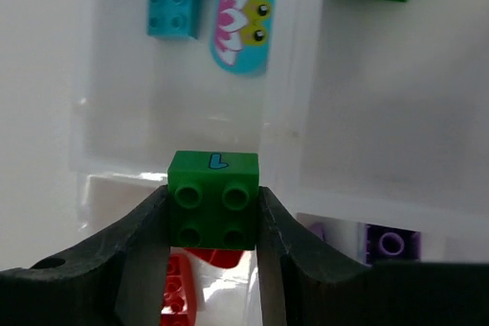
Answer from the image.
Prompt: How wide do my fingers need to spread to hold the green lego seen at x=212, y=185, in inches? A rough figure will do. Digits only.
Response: 1

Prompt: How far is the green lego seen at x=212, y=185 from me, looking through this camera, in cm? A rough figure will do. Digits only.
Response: 13

